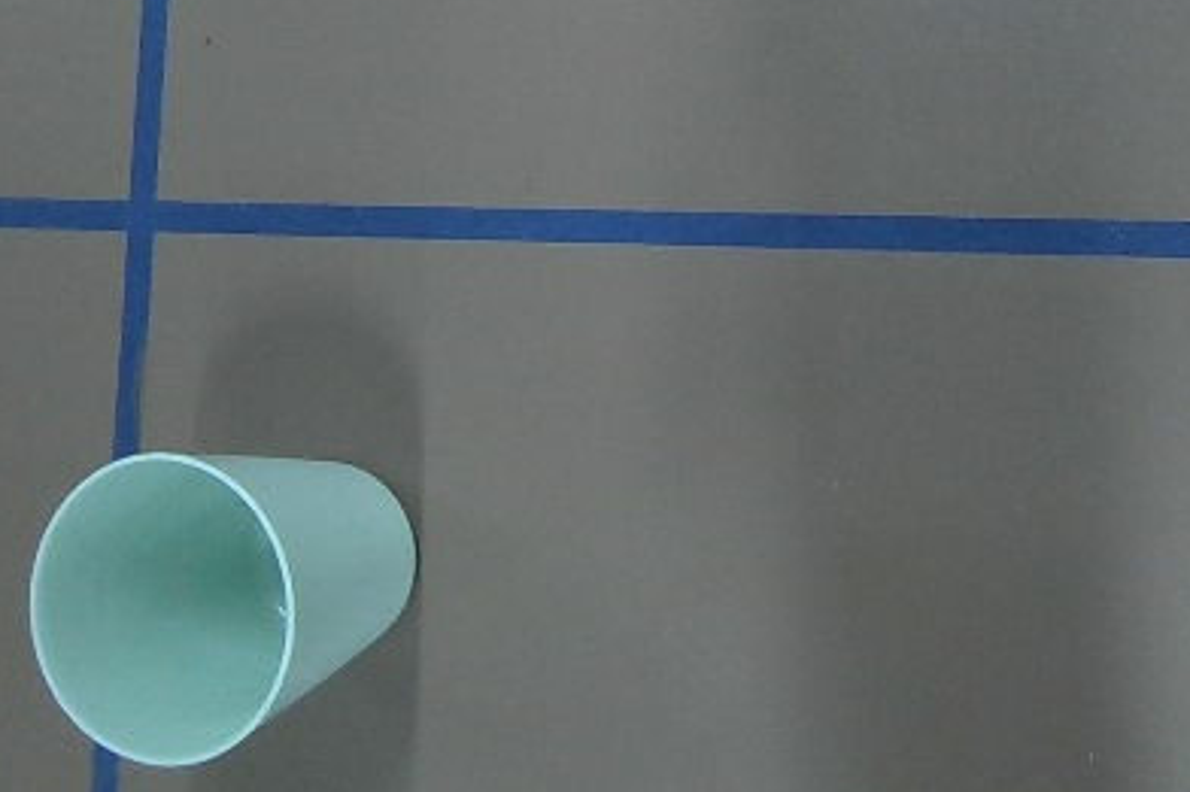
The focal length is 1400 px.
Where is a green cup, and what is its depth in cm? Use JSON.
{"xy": [204, 584], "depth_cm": 41.9}
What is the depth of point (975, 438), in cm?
39.5
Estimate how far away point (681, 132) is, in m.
0.419
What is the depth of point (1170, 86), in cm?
38.8
